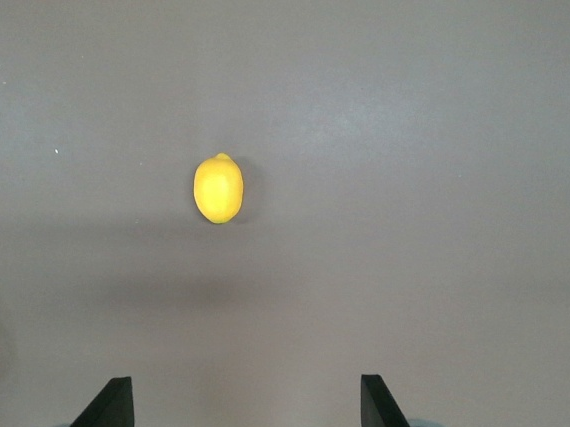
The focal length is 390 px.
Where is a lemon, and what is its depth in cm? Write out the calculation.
Pixel: (217, 175)
Endpoints: (218, 154), (218, 223)
Size in pixels = 223 - 154 = 69 px
Real size ≈ 9.0 cm
Distance = focal length · real size / size in pixels = 390 · 9.0 / 69 = 50.9 cm
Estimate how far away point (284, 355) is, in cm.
59.8
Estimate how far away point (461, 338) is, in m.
0.591
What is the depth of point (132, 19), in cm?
50.6
